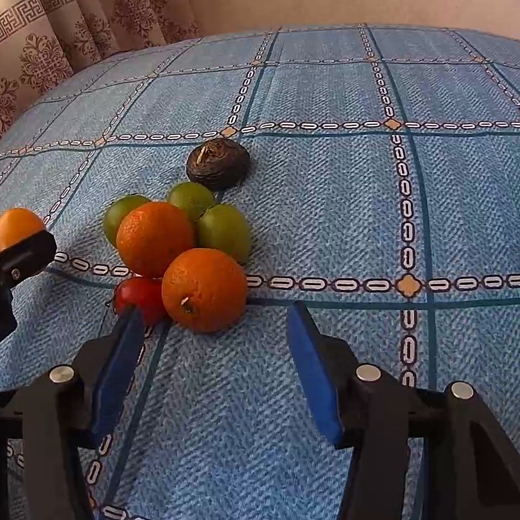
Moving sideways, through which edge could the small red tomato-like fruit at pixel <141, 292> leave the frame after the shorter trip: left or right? Left
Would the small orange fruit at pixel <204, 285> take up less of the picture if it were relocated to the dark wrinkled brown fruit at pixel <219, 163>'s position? Yes
